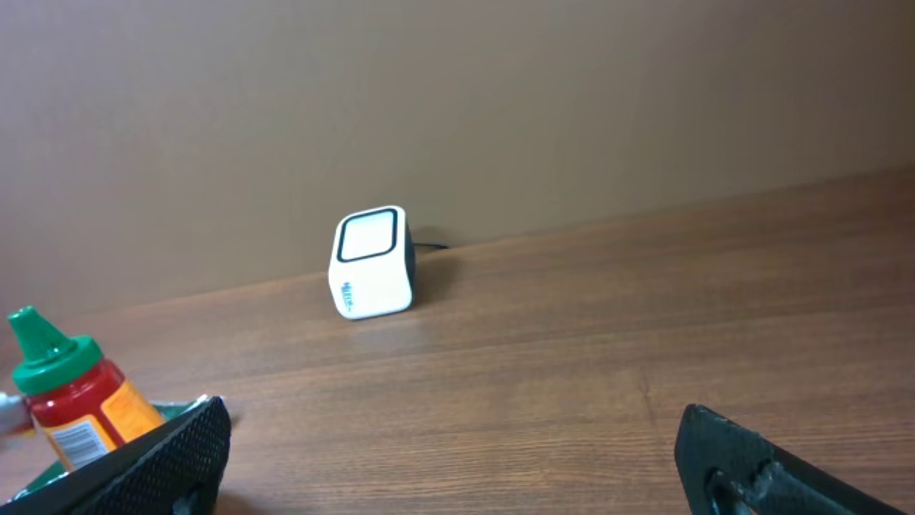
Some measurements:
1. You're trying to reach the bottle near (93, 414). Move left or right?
left
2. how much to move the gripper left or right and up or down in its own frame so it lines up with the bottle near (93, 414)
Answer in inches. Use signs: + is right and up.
-8.1, -4.7
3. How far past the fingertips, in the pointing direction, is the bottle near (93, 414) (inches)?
5.0
